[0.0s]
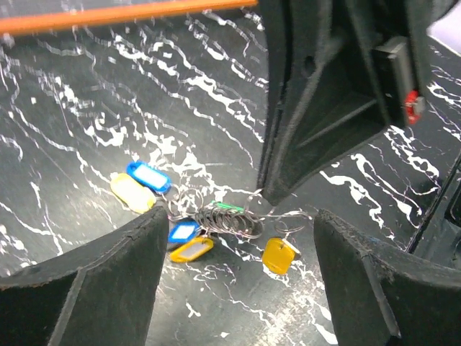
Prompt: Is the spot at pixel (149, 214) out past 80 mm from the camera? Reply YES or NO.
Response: YES

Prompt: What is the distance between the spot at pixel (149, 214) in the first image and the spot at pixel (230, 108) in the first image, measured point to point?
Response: 276 mm

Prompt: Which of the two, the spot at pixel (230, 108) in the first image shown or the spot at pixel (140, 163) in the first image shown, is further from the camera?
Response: the spot at pixel (230, 108) in the first image shown

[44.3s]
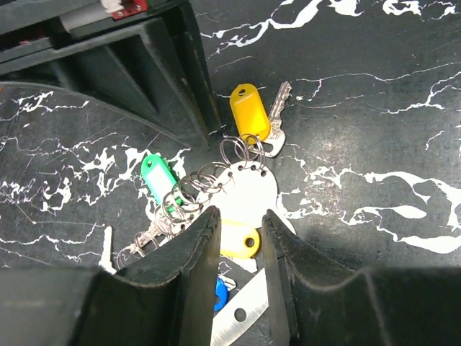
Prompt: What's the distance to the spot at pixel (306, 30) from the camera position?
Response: 214 mm

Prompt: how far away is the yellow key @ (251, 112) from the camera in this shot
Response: 211 mm

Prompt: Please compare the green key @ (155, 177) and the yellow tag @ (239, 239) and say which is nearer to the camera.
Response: the yellow tag

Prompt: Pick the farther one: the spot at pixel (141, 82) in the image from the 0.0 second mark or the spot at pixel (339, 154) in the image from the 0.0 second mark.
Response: the spot at pixel (141, 82) in the image from the 0.0 second mark

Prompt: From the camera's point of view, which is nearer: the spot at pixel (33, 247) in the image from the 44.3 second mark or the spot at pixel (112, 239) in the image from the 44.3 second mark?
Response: the spot at pixel (112, 239) in the image from the 44.3 second mark

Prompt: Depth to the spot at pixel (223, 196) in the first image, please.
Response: 331 mm

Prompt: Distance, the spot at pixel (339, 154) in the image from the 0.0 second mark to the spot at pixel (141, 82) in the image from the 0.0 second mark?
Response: 290 mm

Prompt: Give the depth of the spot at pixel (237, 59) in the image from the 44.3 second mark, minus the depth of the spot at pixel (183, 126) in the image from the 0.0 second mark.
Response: -129 mm

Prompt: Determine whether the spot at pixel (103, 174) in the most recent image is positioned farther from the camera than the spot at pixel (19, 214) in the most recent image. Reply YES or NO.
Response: NO

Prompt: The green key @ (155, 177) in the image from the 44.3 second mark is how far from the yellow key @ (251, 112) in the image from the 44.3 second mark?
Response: 90 mm

